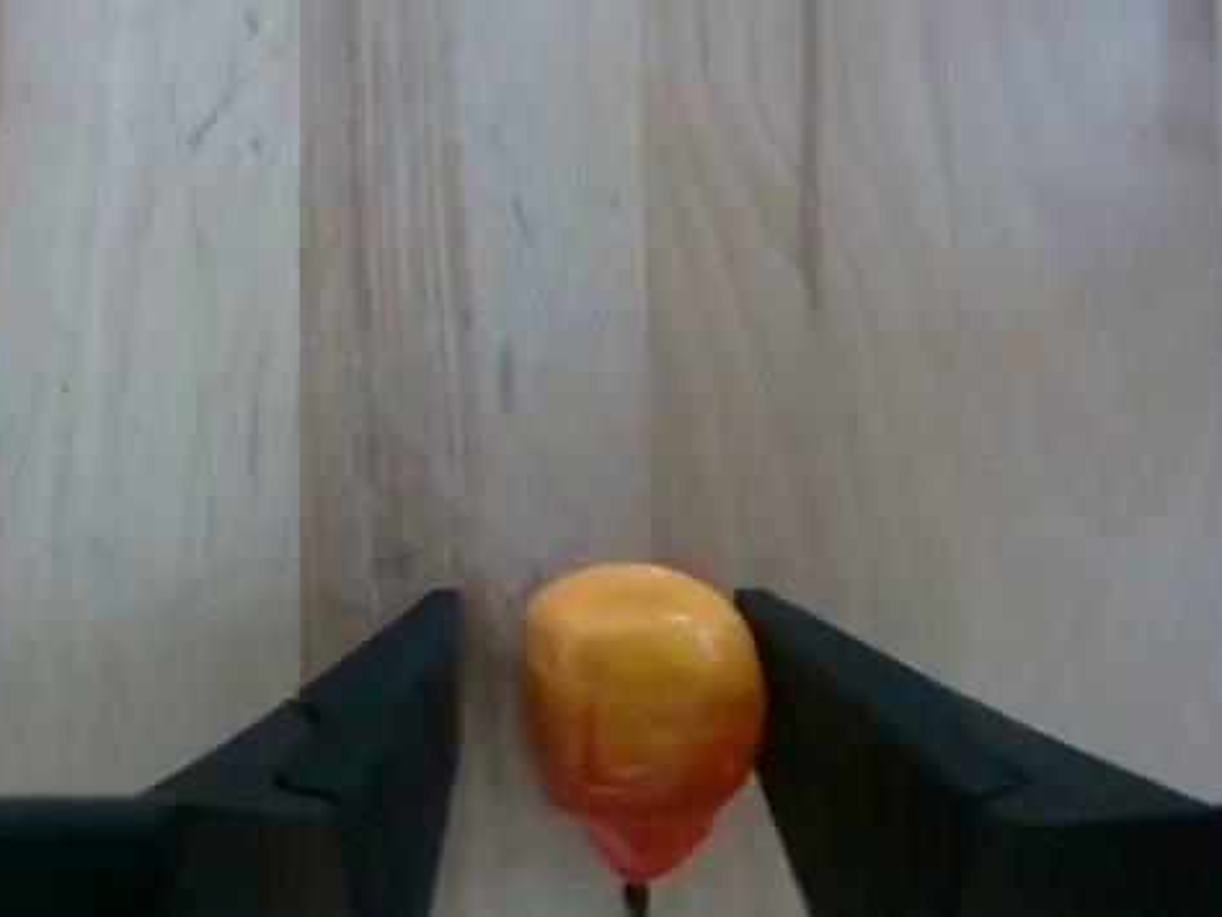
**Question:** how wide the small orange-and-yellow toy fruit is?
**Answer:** 2.6 cm

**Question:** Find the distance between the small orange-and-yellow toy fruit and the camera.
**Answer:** 9.0 cm

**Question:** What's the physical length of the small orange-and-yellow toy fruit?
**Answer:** 3.8 cm

